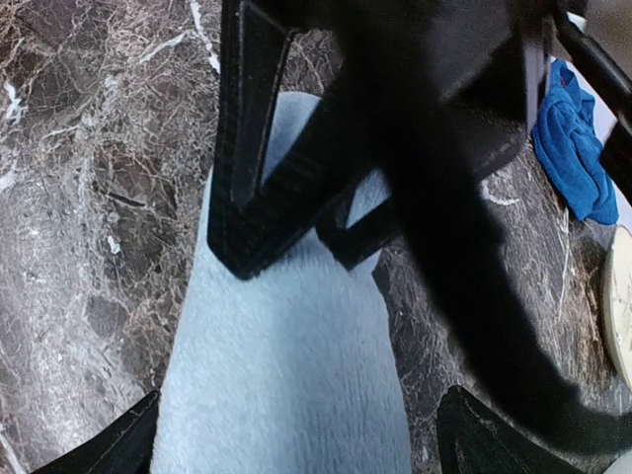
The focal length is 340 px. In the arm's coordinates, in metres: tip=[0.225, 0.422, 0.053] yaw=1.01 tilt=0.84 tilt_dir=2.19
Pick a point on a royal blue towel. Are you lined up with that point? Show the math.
Royal blue towel: at (567, 145)
Where the gripper would land if it went straight down: (308, 409)
Offset right in the image ≈ 0.276 m
Offset up in the image ≈ 0.184 m
Image right, in the arm's axes = (cos(yaw), sin(yaw)) = (cos(1.01), sin(1.01)) = (0.532, 0.847)
Image up, in the arm's axes = (-sin(yaw), cos(yaw)) = (-0.847, 0.532)
Move = offset right × image right + offset up × image up = 0.276 × (0.532, 0.847) + 0.184 × (-0.847, 0.532) = (-0.009, 0.332) m
Goal = tip + move = (0.225, 0.422) + (-0.009, 0.332) = (0.216, 0.754) m
Distance to move = √((-0.009)² + 0.332²) = 0.332 m
Lined up (within 0.02 m)? 0.332 ≥ 0.02, so no
